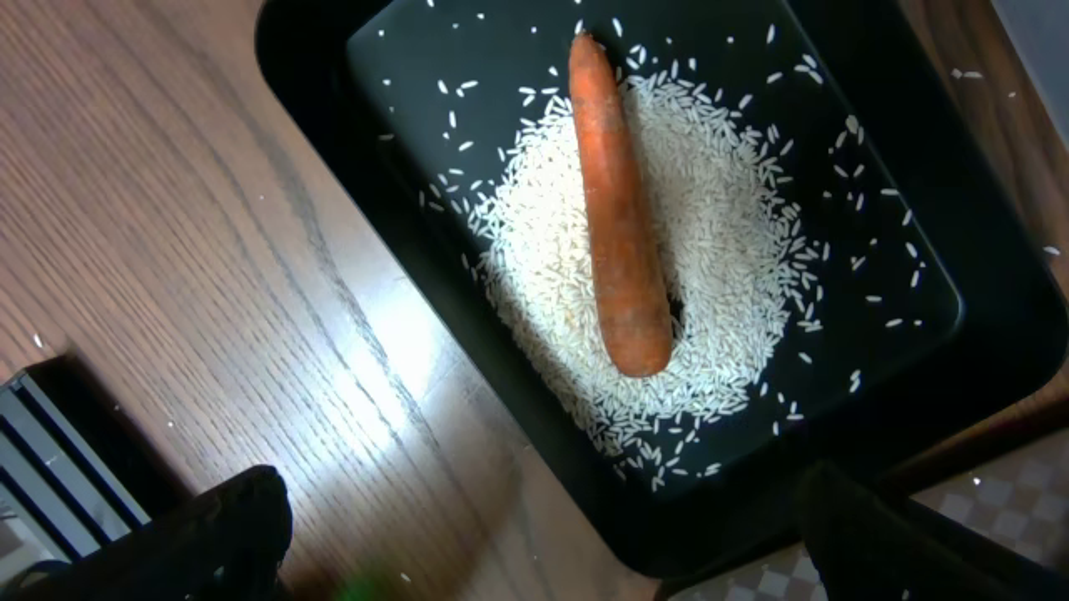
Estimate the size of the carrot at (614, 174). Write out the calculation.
Actual span ≈ 12.8 cm
Edge pixels: (597, 43), (642, 376)
Span in the image = √((642 - 597)² + (376 - 43)²) = 336 px
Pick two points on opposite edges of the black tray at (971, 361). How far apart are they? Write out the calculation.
Actual span ≈ 18.7 cm
Edge pixels: (442, 319), (914, 40)
Span in the image = √((914 - 442)² + (319 - 40)²) = 548 px
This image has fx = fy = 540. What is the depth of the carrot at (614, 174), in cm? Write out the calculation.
Distance = focal length × actual span / span in the image = 540 × 12.8 / 336 = 20.6 cm
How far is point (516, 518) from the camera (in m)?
0.265
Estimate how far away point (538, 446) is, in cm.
21.4
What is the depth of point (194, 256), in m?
0.253
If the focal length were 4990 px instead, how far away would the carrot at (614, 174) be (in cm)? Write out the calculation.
Distance = focal length × actual span / span in the image = 4990 × 12.8 / 336 = 190.1 cm
